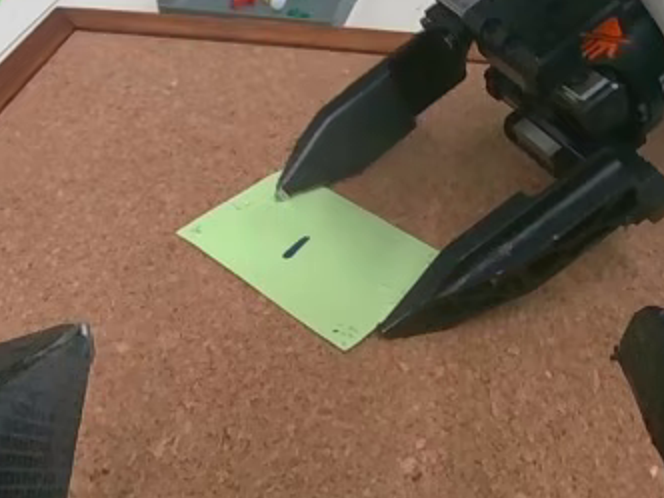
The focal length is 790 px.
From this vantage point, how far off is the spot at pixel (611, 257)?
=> The camera is 0.24 meters from the spot at pixel (611, 257).
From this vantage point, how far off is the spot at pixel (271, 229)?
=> The camera is 0.25 meters from the spot at pixel (271, 229).
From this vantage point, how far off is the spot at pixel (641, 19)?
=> The camera is 0.20 meters from the spot at pixel (641, 19).
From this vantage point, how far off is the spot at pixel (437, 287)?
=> The camera is 0.21 meters from the spot at pixel (437, 287).
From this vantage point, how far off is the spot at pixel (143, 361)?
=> The camera is 0.21 meters from the spot at pixel (143, 361).
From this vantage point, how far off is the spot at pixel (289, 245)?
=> The camera is 0.25 meters from the spot at pixel (289, 245).
